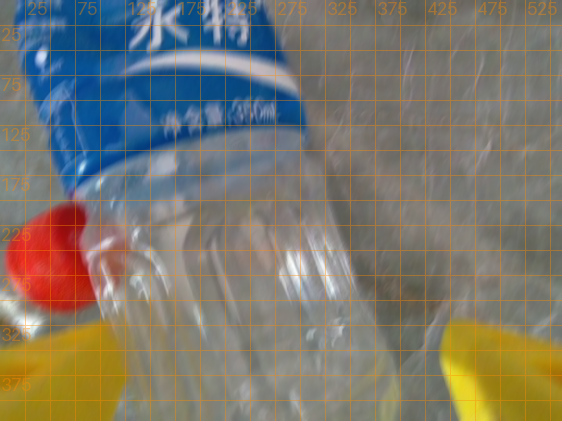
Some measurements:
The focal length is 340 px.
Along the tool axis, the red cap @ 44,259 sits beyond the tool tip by 0.007 meters.
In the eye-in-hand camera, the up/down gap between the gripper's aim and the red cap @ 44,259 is 0.021 meters up.
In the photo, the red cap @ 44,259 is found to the left of the gripper.
